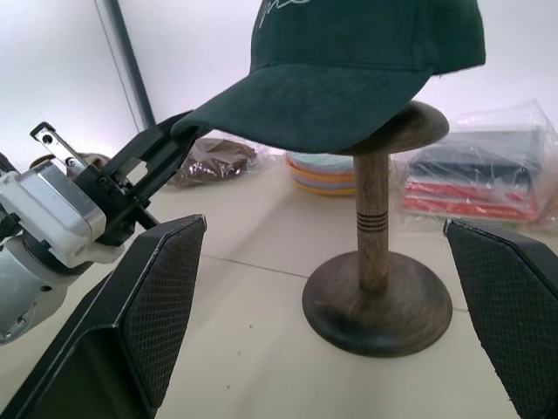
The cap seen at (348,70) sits 230 millimetres from the camera.
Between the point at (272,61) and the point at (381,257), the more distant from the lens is the point at (381,257).
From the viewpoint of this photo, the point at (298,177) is 596 millimetres away.
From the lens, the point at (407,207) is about 496 millimetres away.
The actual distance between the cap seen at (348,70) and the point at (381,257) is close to 190 millimetres.
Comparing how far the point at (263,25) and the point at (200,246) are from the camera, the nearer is the point at (200,246).
